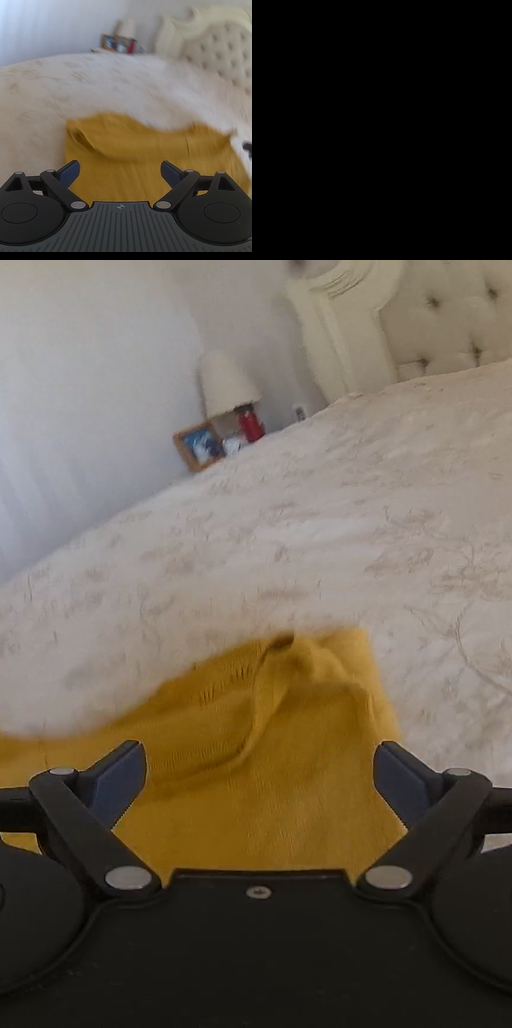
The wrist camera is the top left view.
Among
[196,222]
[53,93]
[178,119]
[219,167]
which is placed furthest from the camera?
[178,119]

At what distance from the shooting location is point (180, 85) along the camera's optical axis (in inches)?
25.73

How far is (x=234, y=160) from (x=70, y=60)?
602mm

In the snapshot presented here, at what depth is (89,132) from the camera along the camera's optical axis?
22.7 centimetres

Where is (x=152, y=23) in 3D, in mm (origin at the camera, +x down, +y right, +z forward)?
(-1089, 295, 1228)

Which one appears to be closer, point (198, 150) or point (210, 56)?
point (198, 150)

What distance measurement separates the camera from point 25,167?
6.11 inches

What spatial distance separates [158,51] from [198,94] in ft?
2.75

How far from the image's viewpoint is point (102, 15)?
45.03 inches

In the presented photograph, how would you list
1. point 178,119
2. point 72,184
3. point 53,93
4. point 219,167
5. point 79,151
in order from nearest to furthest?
point 72,184
point 79,151
point 219,167
point 53,93
point 178,119

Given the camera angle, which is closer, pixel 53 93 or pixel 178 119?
pixel 53 93

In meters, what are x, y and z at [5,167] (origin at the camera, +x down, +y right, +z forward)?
(0.056, -0.165, 0.140)

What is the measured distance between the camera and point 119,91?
1.317 feet

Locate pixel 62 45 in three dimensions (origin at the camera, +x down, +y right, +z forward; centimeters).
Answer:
(-71.0, -54.5, 102.2)

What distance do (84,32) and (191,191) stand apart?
1462mm

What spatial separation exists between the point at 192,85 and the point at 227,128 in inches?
14.46

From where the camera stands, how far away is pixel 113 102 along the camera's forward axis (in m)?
0.35

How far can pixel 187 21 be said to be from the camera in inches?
38.64

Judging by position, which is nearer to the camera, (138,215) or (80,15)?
(138,215)

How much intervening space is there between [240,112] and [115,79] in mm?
795

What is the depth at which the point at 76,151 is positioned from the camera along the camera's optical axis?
19.6 centimetres

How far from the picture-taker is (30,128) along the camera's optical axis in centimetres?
21.0

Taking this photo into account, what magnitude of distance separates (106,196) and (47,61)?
450mm
